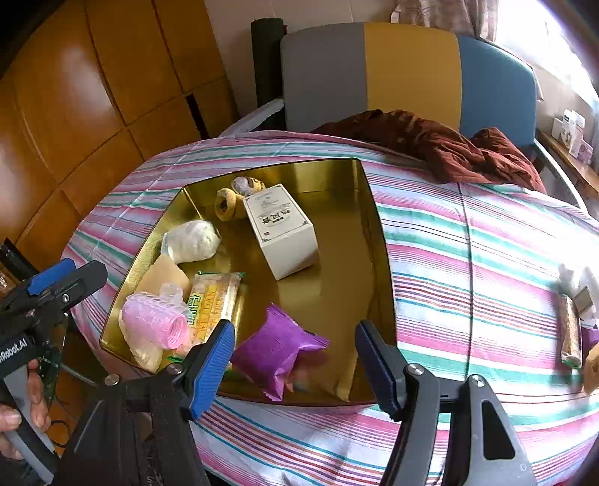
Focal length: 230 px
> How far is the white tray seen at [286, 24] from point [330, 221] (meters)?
I can't answer that: there isn't a white tray in the photo.
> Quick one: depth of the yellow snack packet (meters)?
Close to 0.206 meters.
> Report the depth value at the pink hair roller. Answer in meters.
I'd estimate 0.159 meters.
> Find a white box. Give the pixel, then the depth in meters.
[281, 228], 0.213 meters
